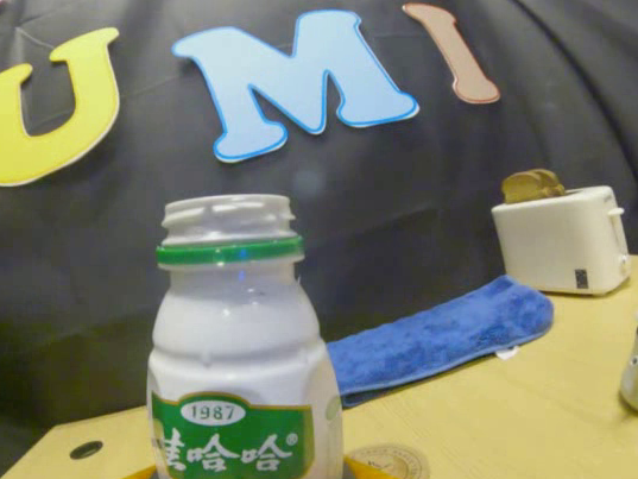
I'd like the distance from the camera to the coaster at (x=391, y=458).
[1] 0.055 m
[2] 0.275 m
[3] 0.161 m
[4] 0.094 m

[2]

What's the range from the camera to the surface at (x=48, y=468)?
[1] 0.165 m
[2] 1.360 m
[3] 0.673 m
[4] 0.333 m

[4]

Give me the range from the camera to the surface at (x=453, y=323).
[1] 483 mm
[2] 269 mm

[1]

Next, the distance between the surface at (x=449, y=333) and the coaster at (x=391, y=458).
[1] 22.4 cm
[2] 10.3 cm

[1]

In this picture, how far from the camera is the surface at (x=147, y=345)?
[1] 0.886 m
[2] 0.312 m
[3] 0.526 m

[3]

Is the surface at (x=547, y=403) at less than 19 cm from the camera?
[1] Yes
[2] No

[2]

